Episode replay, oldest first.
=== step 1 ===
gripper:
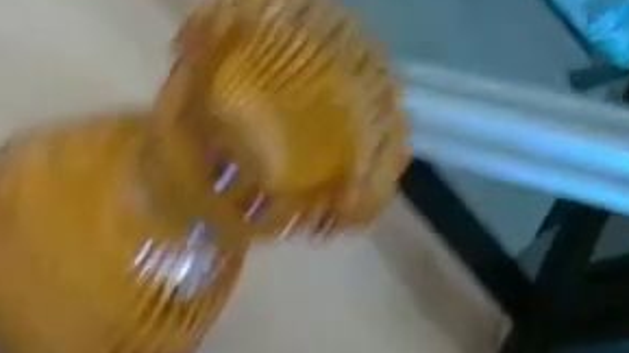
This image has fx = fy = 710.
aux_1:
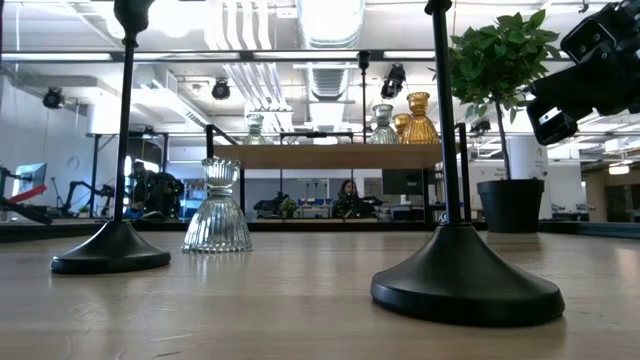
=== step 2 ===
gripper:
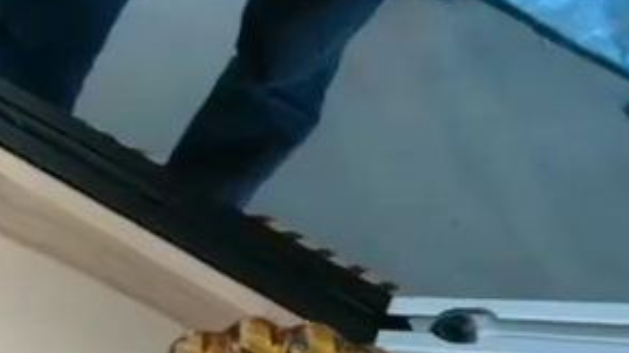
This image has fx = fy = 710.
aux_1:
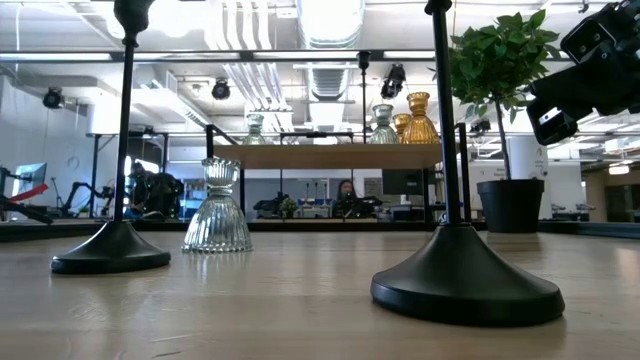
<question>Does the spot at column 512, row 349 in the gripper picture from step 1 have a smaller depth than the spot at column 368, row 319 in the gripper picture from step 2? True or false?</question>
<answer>False</answer>
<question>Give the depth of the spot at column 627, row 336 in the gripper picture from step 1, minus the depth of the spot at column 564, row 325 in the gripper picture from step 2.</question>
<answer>34mm</answer>
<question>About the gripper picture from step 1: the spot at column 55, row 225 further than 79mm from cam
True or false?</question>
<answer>True</answer>
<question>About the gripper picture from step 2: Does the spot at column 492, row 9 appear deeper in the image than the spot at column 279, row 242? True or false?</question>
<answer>True</answer>
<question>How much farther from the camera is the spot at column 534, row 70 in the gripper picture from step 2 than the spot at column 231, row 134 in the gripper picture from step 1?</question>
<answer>1662mm</answer>
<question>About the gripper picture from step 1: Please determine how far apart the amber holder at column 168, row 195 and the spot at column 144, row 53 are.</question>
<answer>About 82mm</answer>
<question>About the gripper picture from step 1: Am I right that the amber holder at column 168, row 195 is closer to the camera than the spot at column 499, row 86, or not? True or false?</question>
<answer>True</answer>
